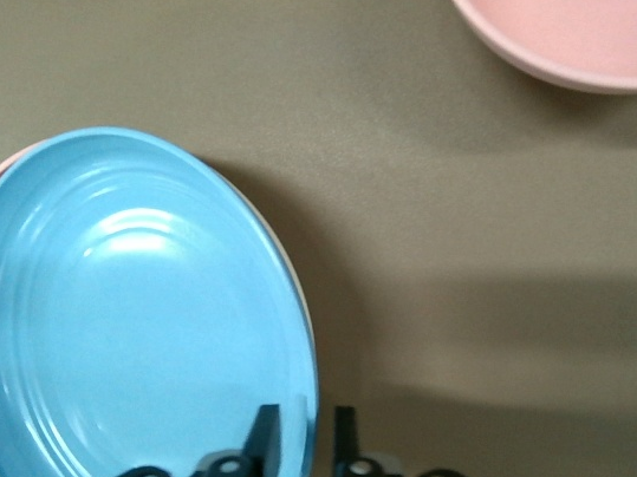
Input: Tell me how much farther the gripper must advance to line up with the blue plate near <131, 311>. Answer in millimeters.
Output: The blue plate near <131, 311> is 48 millimeters ahead.
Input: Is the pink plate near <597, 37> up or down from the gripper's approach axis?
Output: It's up.
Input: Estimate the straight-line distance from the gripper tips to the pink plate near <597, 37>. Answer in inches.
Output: Distance is 7.1 inches.
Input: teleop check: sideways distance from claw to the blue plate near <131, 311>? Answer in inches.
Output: My estimate is 3.3 inches left.
